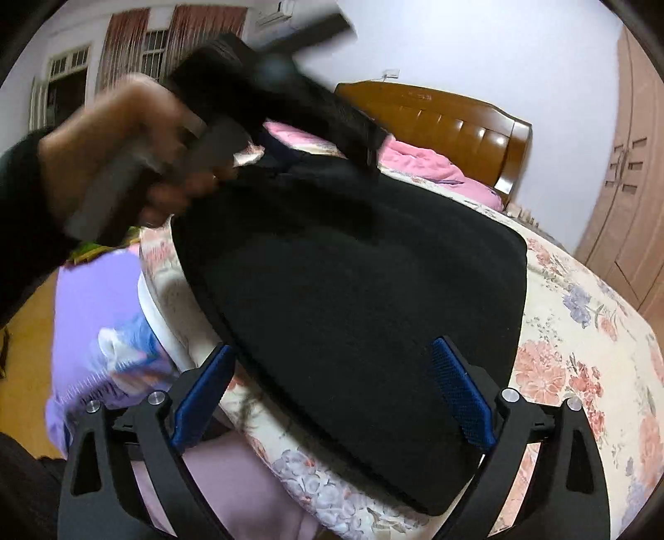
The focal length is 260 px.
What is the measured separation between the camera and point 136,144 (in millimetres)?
94

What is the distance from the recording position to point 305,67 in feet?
7.53

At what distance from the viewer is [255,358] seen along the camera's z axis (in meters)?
0.12

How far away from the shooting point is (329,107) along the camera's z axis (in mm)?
121

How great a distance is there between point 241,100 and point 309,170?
0.16 metres

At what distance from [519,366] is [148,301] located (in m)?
0.40

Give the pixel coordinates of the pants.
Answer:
(356, 290)

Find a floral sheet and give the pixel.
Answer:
[581, 332]

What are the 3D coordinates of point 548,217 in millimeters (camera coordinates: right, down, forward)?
(1482, -406, 1273)

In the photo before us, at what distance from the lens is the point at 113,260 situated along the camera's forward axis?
0.32m

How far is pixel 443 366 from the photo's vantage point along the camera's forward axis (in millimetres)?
99

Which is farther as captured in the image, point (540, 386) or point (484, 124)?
point (484, 124)

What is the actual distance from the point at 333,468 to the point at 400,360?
0.219ft

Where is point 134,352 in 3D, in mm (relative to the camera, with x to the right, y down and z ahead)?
(-239, 91, 229)

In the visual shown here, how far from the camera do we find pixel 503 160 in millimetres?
1278

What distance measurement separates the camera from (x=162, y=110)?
0.09m

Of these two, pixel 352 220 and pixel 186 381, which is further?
pixel 352 220

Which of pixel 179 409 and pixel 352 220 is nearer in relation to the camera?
pixel 179 409

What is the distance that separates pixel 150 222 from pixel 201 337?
0.08m
